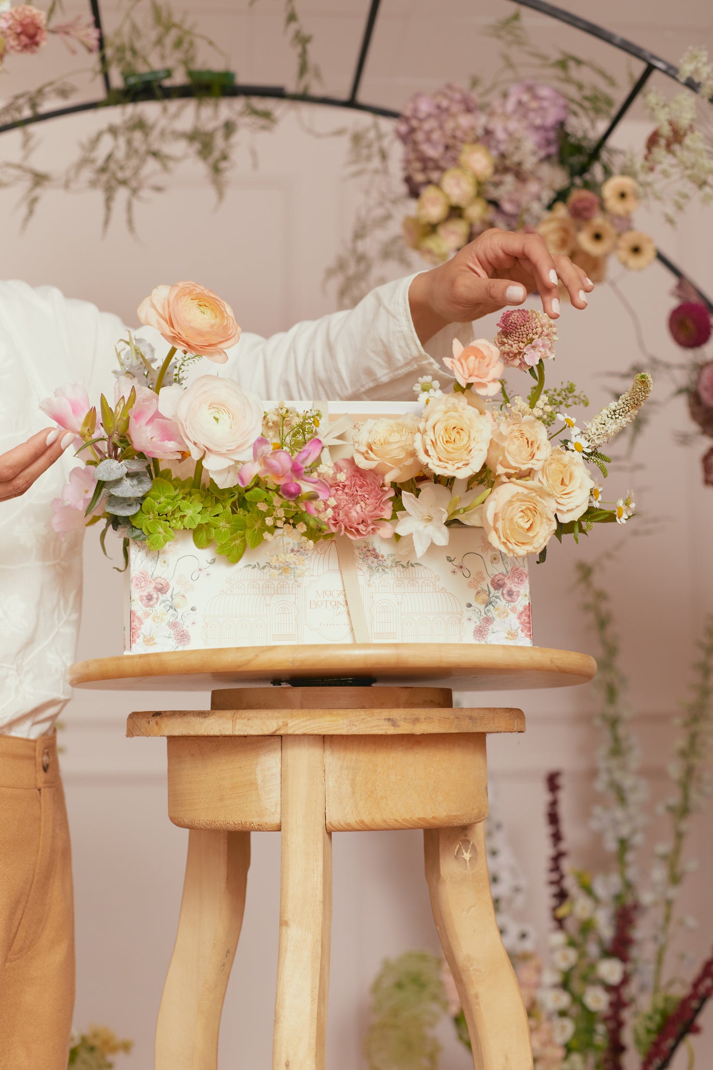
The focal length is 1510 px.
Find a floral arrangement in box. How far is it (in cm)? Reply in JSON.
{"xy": [293, 471], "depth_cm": 109.9}
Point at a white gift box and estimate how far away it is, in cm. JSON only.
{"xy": [316, 588], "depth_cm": 114.2}
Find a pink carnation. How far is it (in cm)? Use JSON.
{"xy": [359, 502], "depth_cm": 112.2}
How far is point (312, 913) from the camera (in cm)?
109.2
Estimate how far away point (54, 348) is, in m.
1.383
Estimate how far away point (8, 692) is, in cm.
127.4
